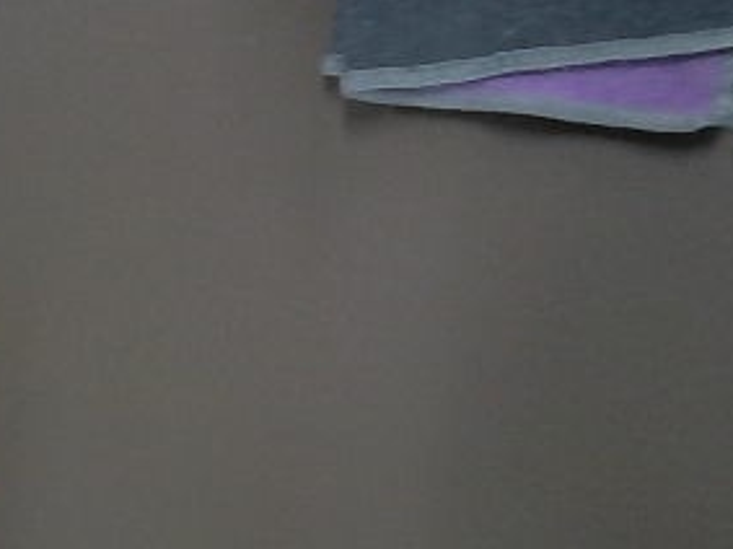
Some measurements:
farther from viewpoint the spot at 19,402 vs the spot at 713,156 ... the spot at 19,402
the spot at 700,493 distance from lens ... 31 cm
measured distance the spot at 151,63 to the spot at 589,319 ... 15 cm
